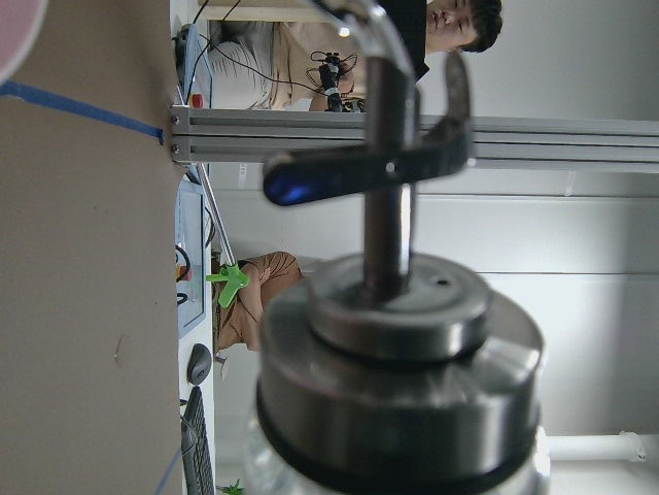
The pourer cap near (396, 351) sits 14 cm from the camera.
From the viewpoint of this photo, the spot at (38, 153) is 29 cm away.
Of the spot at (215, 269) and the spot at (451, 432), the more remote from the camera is the spot at (215, 269).
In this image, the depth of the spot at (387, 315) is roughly 15 cm.
